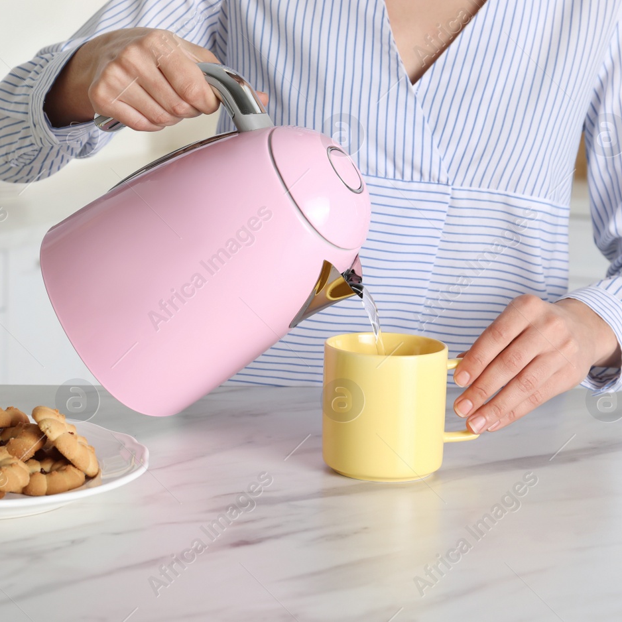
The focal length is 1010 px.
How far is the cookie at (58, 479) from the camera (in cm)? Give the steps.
Endpoints: (23, 490), (84, 474)
Physical size ≈ 4.1 cm
Size in pixels = sqrt((84 - 23)^2 + (490 - 474)^2) = 63 px
Depth = focal length * physical size / size in pixels = 1010 * 4.1 / 63 = 65.7 cm
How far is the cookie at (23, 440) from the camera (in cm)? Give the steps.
Endpoints: (7, 451), (39, 427)
Physical size ≈ 2.6 cm
Size in pixels = sqrt((39 - 7)^2 + (451 - 427)^2) = 40 px
Depth = focal length * physical size / size in pixels = 1010 * 2.6 / 40 = 65.7 cm
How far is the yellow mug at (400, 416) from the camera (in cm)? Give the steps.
Endpoints: (322, 435), (478, 435)
Physical size ≈ 11.0 cm
Size in pixels = 478 - 322 = 156 px
Depth = focal length * physical size / size in pixels = 1010 * 11.0 / 156 = 71.2 cm
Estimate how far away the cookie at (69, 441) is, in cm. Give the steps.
Endpoints: (36, 406), (98, 473)
Physical size ≈ 5.9 cm
Size in pixels = sqrt((98 - 36)^2 + (473 - 406)^2) = 91 px
Depth = focal length * physical size / size in pixels = 1010 * 5.9 / 91 = 65.5 cm
